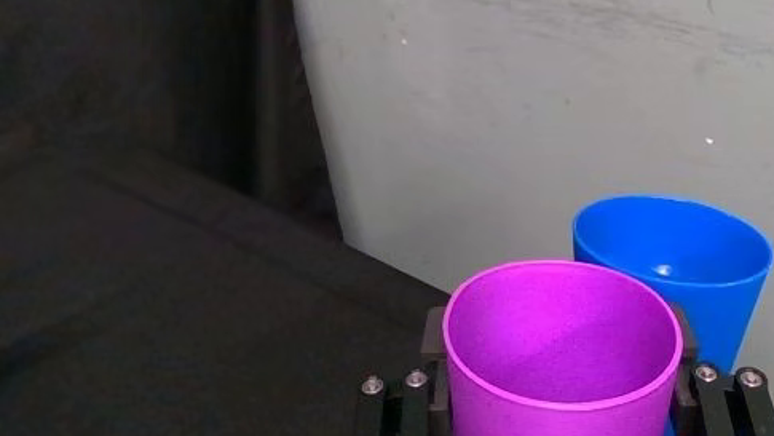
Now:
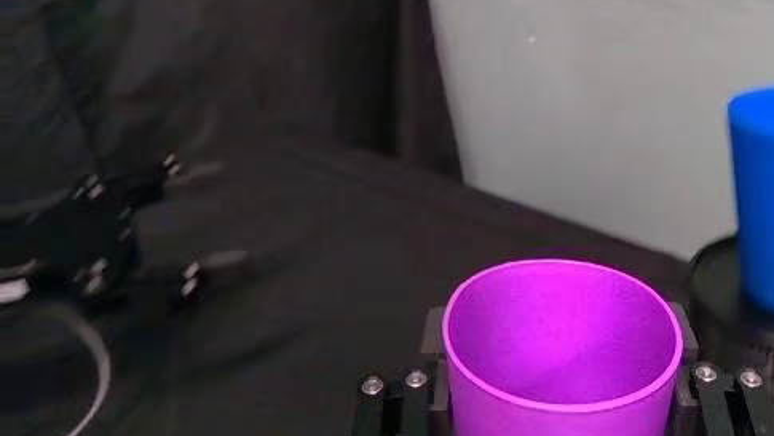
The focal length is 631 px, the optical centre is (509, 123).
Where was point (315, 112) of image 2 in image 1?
[149, 120]
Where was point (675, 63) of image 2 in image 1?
[553, 82]
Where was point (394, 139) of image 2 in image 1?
[252, 145]
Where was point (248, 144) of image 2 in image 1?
[54, 164]
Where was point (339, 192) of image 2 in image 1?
[150, 237]
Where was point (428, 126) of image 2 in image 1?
[291, 131]
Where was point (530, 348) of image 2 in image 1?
moved
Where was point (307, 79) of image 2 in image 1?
[138, 81]
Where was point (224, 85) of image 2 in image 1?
[25, 91]
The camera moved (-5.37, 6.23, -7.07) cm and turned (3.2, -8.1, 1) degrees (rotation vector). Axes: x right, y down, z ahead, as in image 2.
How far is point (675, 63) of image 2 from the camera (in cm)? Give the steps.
Match in image 1: (553, 82)
Lens distortion: small
Without the rotation = (553, 82) rotated by (-3.2, 8.1, -1) degrees = (644, 115)
Shift in y = 115 - 63 = 52 px
Pixels from centre = 115 - 123 = -8 px
Depth = (focal length * move down - pixels from centre * move ahead) / shift = (631 * 6.23 - (-8) * (-7.07)) / 52 = (3931.13 - 56.56) / 52 = 3874.57 / 52 = 74.5 cm
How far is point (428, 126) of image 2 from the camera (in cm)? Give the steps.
Match in image 1: (291, 131)
Lens distortion: small
Without the rotation = (291, 131) rotated by (-3.2, 8.1, -1) degrees = (387, 168)
Shift in y = 168 - 126 = 42 px
Pixels from centre = 168 - 123 = 45 px
Depth = (focal length * move down - pixels from centre * move ahead) / shift = (631 * 6.23 - 45 * (-7.07)) / 42 = (3931.13 - (-318.15)) / 42 = 4249.28 / 42 = 101.2 cm
